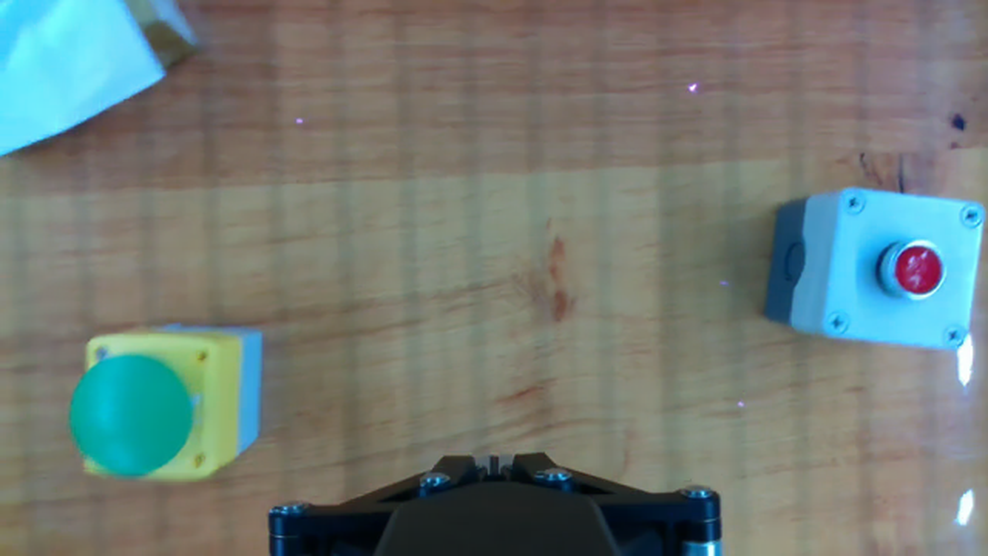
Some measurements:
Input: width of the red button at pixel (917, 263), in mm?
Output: 22 mm
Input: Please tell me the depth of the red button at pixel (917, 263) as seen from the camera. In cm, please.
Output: 34.0 cm
